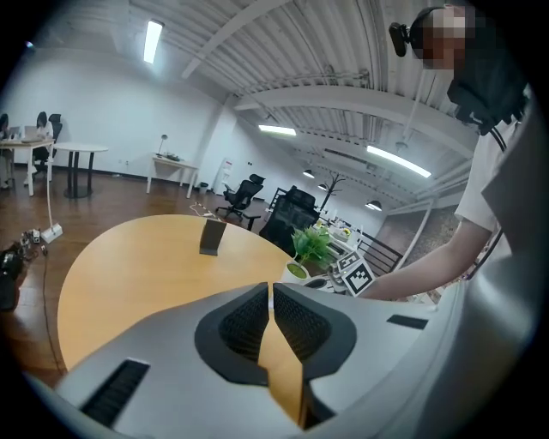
<question>What depth does the camera see pixel (166, 182) at? I need it in m. Number only.</question>
<answer>2.88</answer>
<question>What's the camera depth reading for pixel (252, 112)? I need it in m. Number only.</question>
<answer>3.59</answer>
<question>Check whether pixel (335, 270) lies at a greater depth than pixel (156, 191).</question>
<answer>nope</answer>
